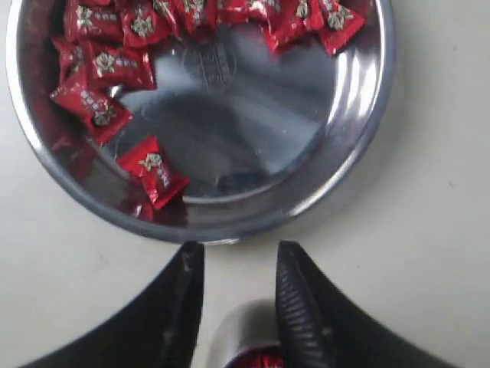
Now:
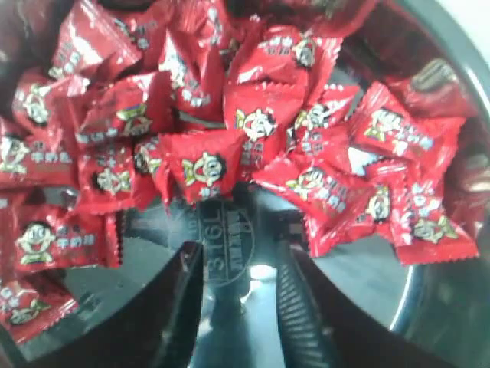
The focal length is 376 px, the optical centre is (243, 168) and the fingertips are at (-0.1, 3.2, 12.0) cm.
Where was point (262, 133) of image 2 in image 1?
out of view
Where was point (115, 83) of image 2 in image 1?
out of view
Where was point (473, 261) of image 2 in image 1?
[364, 28]
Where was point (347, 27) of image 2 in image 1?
out of view
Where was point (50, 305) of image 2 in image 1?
[116, 114]
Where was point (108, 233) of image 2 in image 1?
[144, 63]
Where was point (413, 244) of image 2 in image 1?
[330, 34]
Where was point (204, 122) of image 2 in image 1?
out of view
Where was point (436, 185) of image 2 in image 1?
out of view
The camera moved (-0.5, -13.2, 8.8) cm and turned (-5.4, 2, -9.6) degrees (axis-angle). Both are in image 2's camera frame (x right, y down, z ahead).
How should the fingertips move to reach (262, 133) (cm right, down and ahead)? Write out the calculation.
Match in image 1: out of view, so can't triangulate
Depth: about 14.7 cm
Right of the camera = (x - centre x) * depth / focal length = (262 - 243) * 14.7 / 376 = 0.7 cm
Down from the camera = (y - centre y) * depth / focal length = (133 - 168) * 14.7 / 376 = -1.4 cm
Offset = (right, down, depth) - fingertips = (0.7, -1.4, 14.7) - (-0.1, 3.2, 12.0) = (0.8, -4.6, 2.7) cm
Is that point where the fingertips would close? no
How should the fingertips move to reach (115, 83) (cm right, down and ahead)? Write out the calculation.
Match in image 1: out of view, so can't triangulate
Depth: about 13.4 cm
Right of the camera = (x - centre x) * depth / focal length = (115 - 243) * 13.4 / 376 = -4.6 cm
Down from the camera = (y - centre y) * depth / focal length = (83 - 168) * 13.4 / 376 = -3.0 cm
Offset = (right, down, depth) - fingertips = (-4.6, -3.0, 13.4) - (-0.1, 3.2, 12.0) = (-4.5, -6.2, 1.4) cm
Is that point where the fingertips would close? no
